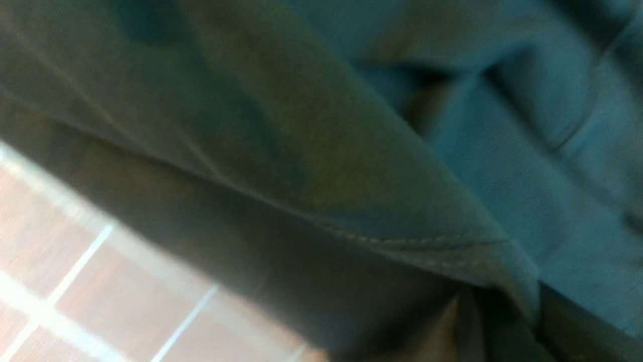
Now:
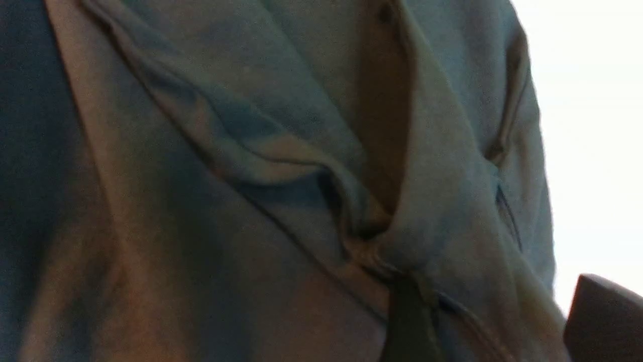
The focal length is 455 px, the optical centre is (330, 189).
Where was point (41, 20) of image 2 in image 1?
out of view
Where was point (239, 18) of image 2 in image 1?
out of view
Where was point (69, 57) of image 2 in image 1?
out of view
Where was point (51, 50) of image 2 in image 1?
out of view
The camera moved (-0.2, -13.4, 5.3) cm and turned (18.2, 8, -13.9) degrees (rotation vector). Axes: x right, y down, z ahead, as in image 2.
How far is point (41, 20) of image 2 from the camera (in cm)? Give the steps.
Same point in image 1: out of view, so can't triangulate
Depth ≈ 14.0 cm
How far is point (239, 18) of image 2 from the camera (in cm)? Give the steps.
Same point in image 1: out of view, so can't triangulate
Depth ≈ 14.2 cm
